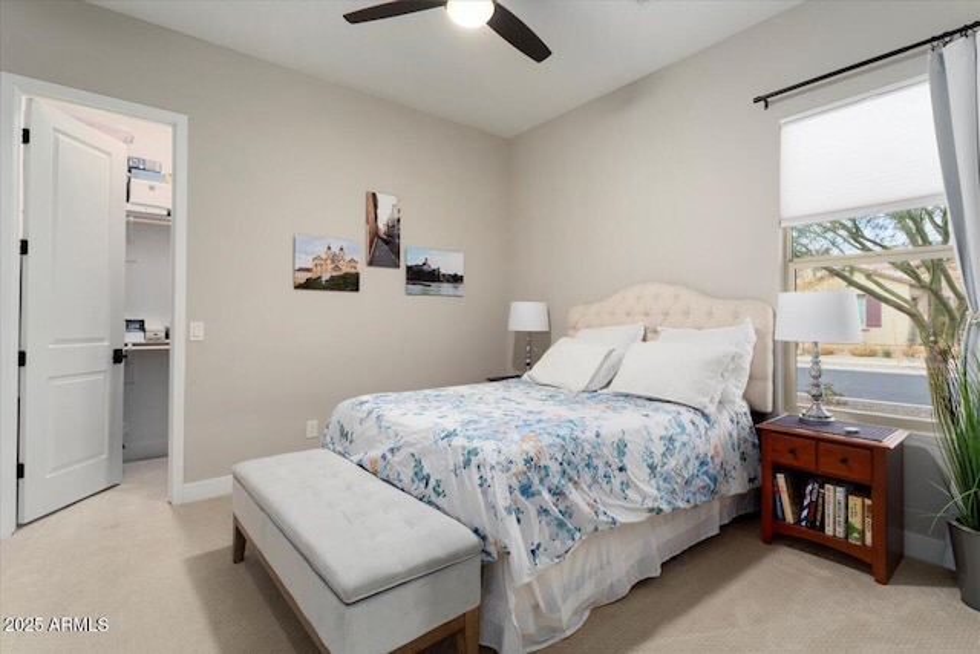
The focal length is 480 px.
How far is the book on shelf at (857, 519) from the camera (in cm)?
222.7
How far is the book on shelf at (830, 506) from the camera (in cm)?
231.2
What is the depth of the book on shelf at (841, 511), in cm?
227.6
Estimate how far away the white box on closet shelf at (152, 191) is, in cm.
386.7
